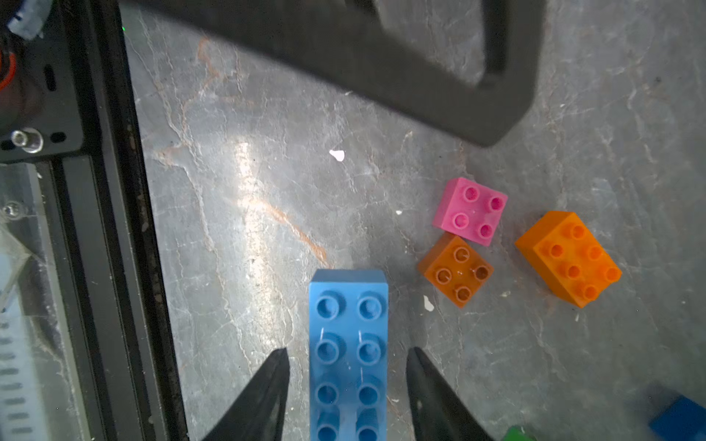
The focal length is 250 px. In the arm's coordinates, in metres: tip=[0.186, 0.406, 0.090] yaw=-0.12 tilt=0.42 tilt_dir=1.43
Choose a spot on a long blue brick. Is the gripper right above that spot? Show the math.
Long blue brick: at (347, 329)
Spot straight below the gripper: (347, 360)
Offset right in the image ≈ 0.000 m
Offset up in the image ≈ 0.013 m
Image right, in the arm's axes = (cos(yaw), sin(yaw)) = (cos(-0.12), sin(-0.12)) = (0.993, -0.120)
Image up, in the arm's axes = (-sin(yaw), cos(yaw)) = (0.120, 0.993)
Move = offset right × image right + offset up × image up = 0.000 × (0.993, -0.120) + 0.013 × (0.120, 0.993) = (0.002, 0.013) m
New position = tip + move = (0.186, 0.406) + (0.002, 0.013) = (0.188, 0.419) m
Length of the move = √(0.002² + 0.013²) = 0.013 m
Lined up (within 0.02 m)? 0.013 < 0.02, so yes
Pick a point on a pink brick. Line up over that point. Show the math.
Pink brick: at (471, 211)
Spot straight below the gripper: (347, 360)
Offset right in the image ≈ 0.075 m
Offset up in the image ≈ 0.053 m
Image right, in the arm's axes = (cos(yaw), sin(yaw)) = (cos(-0.12), sin(-0.12)) = (0.993, -0.120)
Image up, in the arm's axes = (-sin(yaw), cos(yaw)) = (0.120, 0.993)
Move = offset right × image right + offset up × image up = 0.075 × (0.993, -0.120) + 0.053 × (0.120, 0.993) = (0.081, 0.044) m
New position = tip + move = (0.186, 0.406) + (0.081, 0.044) = (0.267, 0.450) m
Length of the move = √(0.081² + 0.044²) = 0.092 m
Already lined up (within 0.02 m)? 0.092 ≥ 0.02, so no
